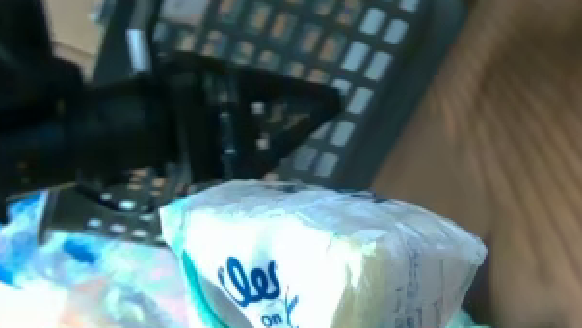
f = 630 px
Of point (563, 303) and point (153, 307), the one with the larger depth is point (153, 307).
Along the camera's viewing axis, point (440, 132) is 49.3 cm out.
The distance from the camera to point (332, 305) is 7.7 cm.
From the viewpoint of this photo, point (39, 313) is 120.7 cm away.
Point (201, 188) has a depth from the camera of 36.4 cm.
